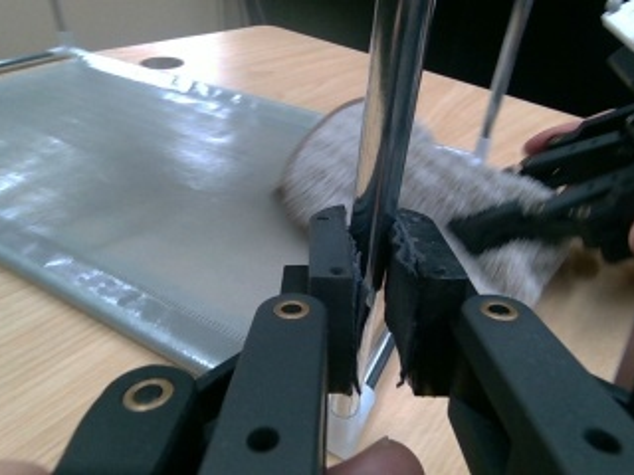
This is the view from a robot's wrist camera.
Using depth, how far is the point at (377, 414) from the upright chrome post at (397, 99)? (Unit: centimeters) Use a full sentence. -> The vector from the point at (377, 414) to the upright chrome post at (397, 99) has a length of 13.5 cm.
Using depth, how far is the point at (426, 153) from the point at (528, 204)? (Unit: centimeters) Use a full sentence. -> The vector from the point at (426, 153) to the point at (528, 204) has a length of 6.4 cm.
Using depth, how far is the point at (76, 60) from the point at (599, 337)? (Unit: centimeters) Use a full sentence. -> The vector from the point at (76, 60) to the point at (599, 337) has a length of 56.6 cm.
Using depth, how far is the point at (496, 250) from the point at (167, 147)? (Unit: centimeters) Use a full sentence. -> The vector from the point at (496, 250) to the point at (167, 147) has a length of 25.7 cm.
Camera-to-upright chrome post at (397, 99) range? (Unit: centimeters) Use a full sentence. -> The upright chrome post at (397, 99) sits 8.3 cm from the camera.
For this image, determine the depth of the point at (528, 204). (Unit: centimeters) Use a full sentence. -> From the look of it, the point at (528, 204) is 21.1 cm from the camera.
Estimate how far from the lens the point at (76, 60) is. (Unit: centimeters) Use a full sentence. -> The point at (76, 60) sits 49.6 cm from the camera.
